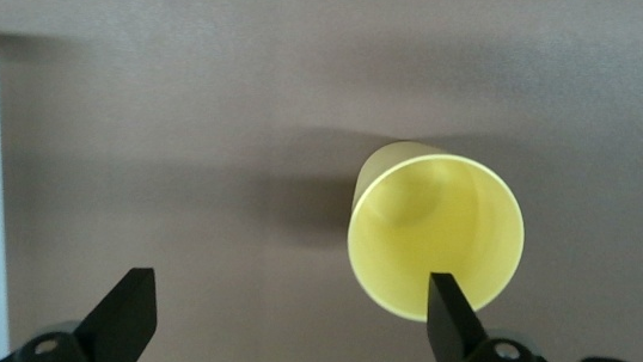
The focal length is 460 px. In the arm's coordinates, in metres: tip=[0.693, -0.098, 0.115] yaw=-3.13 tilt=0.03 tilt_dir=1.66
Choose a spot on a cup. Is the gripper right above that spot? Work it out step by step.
Cup: pixel (433, 212)
Going straight down, the gripper lands at: (304, 201)
Error right in the picture ≈ 0.077 m
Error up in the picture ≈ -0.007 m
Picture right, in the arm's axes = (cos(yaw), sin(yaw)) = (cos(-3.13), sin(-3.13)) = (-1.000, -0.012)
Picture up, in the arm's axes = (-sin(yaw), cos(yaw)) = (0.012, -1.000)
Move = error right × picture right + error up × picture up = 0.077 × (-1.000, -0.012) + (-0.007) × (0.012, -1.000) = (-0.077, 0.006) m
Target = tip + move = (0.693, -0.098) + (-0.077, 0.006) = (0.616, -0.092) m
Distance to move = √((-0.077)² + 0.006²) = 0.077 m
Lined up (within 0.02 m)? 0.077 ≥ 0.02, so no
